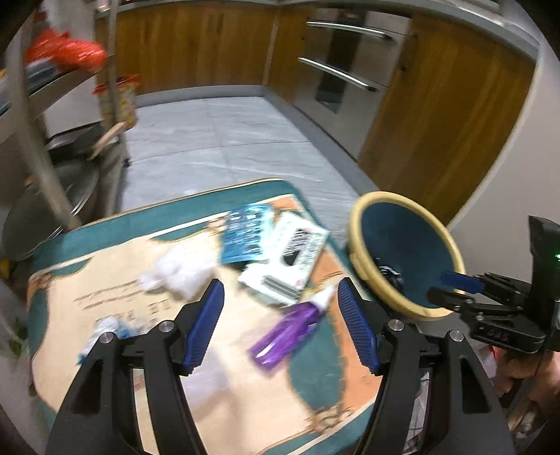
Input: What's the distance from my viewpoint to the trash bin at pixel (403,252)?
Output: ~45.1 centimetres
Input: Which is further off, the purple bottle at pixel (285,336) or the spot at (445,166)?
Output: the spot at (445,166)
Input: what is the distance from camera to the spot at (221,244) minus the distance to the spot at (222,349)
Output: ~8.5 centimetres
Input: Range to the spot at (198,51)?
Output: ~98.2 centimetres
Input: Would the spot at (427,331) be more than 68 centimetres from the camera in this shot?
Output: no
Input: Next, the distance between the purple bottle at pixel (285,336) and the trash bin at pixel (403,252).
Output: ~38.1 centimetres
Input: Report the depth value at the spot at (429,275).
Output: ~38.3 centimetres
